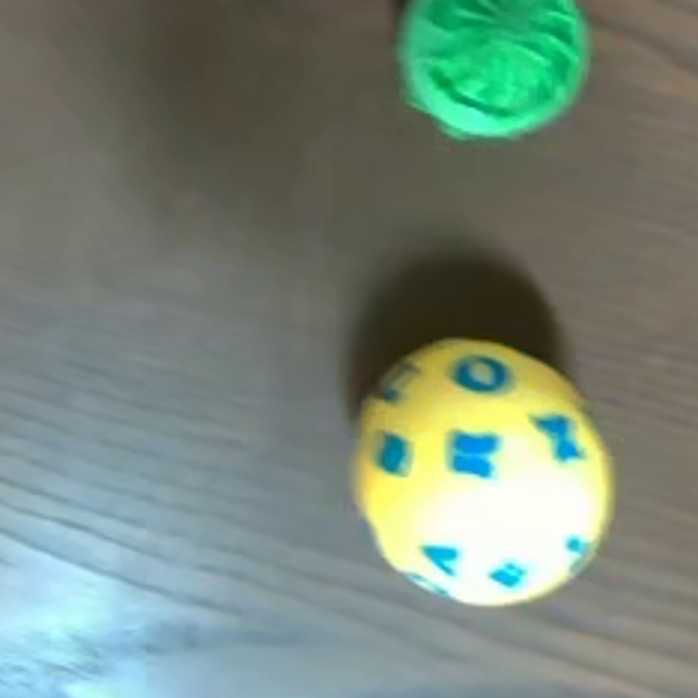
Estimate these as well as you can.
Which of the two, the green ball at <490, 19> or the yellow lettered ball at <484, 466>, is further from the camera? the green ball
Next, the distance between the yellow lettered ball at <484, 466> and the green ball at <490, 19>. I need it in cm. about 12.3 centimetres
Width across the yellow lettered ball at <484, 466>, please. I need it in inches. about 2.3 inches
